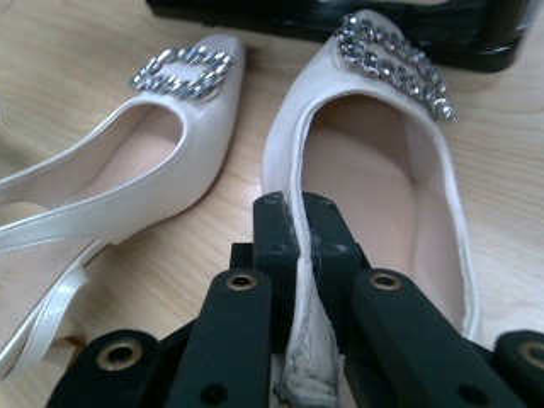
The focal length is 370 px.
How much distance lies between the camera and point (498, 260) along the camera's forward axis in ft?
0.514

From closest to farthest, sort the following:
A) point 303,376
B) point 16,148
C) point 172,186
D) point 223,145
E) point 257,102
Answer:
1. point 303,376
2. point 172,186
3. point 223,145
4. point 257,102
5. point 16,148

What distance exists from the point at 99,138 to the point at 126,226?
0.066 m

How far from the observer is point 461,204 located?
170mm

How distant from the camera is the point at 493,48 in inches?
7.18

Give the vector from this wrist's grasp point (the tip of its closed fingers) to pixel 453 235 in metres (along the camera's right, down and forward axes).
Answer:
(0.069, 0.006, 0.040)

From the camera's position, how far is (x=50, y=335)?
0.154 meters

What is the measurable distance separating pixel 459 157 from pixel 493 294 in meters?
0.065

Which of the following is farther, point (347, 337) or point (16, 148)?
point (16, 148)

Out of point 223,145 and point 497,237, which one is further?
point 223,145

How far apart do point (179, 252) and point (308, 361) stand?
0.143 meters

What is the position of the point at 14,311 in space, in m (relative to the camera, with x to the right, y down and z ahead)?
(-0.109, 0.046, 0.152)

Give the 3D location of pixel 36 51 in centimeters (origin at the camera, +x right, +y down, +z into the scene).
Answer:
(-22.4, -14.5, 34.2)

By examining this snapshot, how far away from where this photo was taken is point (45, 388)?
0.651 feet

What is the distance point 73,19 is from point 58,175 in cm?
23.1

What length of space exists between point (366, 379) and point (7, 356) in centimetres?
14.7

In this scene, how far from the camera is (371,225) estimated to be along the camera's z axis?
17.3cm

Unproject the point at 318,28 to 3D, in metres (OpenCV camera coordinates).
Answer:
(0.028, -0.108, 0.226)

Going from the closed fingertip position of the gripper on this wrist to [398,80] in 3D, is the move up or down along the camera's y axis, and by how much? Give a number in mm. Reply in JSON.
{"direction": "up", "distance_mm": 53}

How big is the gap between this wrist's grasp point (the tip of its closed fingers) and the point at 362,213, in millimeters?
73

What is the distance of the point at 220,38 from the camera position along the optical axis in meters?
0.231

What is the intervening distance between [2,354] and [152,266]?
0.080 meters

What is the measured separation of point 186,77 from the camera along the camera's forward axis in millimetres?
198

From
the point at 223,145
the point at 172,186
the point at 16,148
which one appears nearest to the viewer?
the point at 172,186

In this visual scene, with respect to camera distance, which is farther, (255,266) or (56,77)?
(56,77)

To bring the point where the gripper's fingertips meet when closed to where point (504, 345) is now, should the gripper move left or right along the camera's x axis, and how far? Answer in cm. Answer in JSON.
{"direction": "right", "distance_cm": 3.0}

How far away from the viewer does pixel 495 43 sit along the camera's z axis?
18.1 cm
